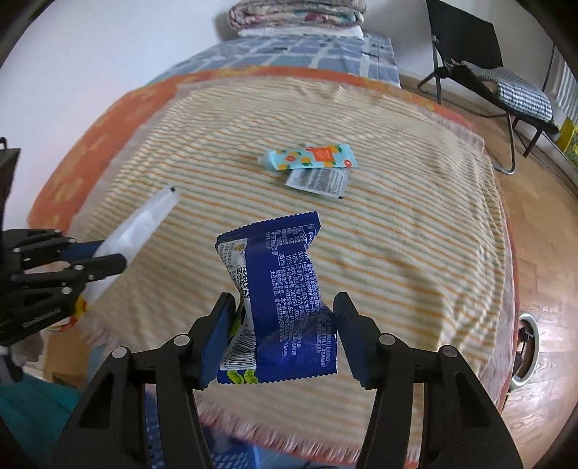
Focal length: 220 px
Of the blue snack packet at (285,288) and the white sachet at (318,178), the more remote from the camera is the white sachet.
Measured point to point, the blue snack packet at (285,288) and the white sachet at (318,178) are fifteen centimetres apart.
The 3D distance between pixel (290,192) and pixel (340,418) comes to twenty-one centimetres.
